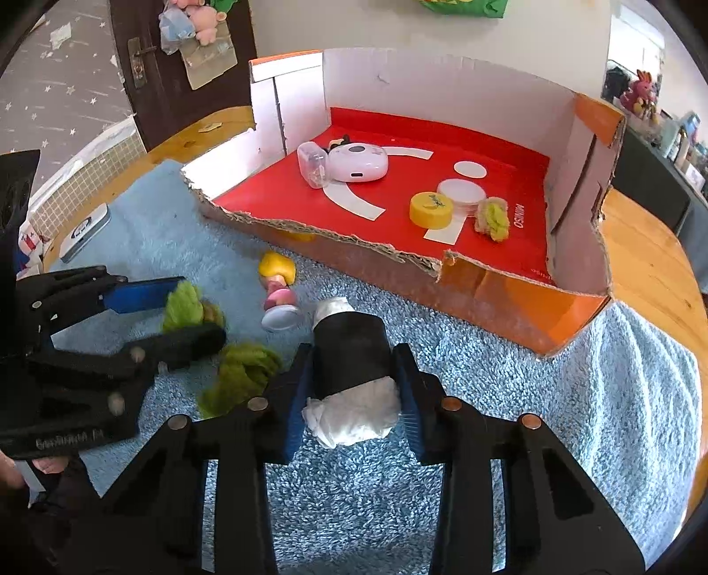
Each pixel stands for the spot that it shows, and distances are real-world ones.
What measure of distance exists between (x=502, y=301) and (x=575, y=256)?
7.8 cm

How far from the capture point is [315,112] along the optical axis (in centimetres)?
27.4

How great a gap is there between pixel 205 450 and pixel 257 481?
0.024 meters

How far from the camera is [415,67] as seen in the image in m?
0.208

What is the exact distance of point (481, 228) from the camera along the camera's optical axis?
162mm

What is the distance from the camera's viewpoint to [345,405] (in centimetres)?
9.4

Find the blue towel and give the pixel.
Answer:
(575,398)

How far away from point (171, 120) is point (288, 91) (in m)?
1.185

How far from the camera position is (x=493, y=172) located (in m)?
0.222

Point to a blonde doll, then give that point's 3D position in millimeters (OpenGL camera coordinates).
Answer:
(278,288), at (-38, -3, -139)

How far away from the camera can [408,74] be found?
218 mm

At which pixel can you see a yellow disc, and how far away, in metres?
(430, 208), 0.168 metres

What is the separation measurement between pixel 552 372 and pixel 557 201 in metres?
0.149

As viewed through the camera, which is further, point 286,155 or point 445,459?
point 286,155

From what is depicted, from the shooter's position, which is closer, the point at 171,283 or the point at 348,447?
the point at 348,447

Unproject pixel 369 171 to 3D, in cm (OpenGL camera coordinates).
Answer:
(1.4, 8.7, -20.1)

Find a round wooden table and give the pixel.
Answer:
(651,265)

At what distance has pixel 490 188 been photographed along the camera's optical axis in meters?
0.206

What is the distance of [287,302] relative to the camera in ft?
0.430

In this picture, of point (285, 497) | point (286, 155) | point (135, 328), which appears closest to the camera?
point (285, 497)

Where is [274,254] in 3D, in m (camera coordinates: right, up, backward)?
(-0.043, 0.015, -0.149)

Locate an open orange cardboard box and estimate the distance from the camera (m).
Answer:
(508, 304), 0.096 m
